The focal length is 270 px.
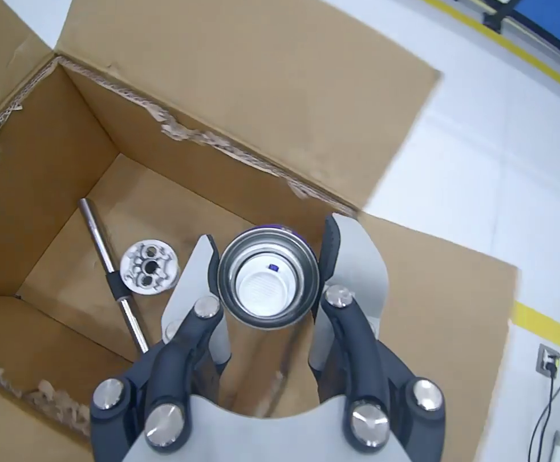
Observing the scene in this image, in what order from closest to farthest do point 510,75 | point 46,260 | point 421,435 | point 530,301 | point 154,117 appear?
point 421,435, point 154,117, point 46,260, point 530,301, point 510,75

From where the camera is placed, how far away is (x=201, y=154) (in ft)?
0.849

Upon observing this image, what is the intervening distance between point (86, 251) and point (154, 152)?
151mm

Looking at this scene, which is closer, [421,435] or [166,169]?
[421,435]

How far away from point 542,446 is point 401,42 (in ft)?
6.188

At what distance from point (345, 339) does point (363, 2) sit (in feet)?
6.218

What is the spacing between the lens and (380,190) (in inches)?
44.45

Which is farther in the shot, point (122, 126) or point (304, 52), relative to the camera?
point (122, 126)

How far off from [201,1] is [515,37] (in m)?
2.322

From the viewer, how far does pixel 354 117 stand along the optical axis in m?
0.210

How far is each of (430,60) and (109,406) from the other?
182.1cm

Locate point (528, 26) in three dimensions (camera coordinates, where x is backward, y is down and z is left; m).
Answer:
(-1.519, -1.252, -1.524)

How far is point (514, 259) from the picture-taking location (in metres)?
1.169

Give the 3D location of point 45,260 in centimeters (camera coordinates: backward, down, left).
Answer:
(-32.6, 3.9, 28.5)

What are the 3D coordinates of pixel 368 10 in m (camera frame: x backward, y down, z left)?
(-1.414, -1.176, -0.472)

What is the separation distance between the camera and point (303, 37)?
202 mm

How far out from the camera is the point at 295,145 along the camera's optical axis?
8.46 inches

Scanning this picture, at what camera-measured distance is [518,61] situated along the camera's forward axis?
153.2 cm

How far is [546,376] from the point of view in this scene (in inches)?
41.26

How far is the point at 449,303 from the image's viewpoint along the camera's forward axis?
19.2 centimetres

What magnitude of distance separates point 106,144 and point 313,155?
0.282m

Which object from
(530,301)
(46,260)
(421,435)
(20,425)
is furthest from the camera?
(530,301)
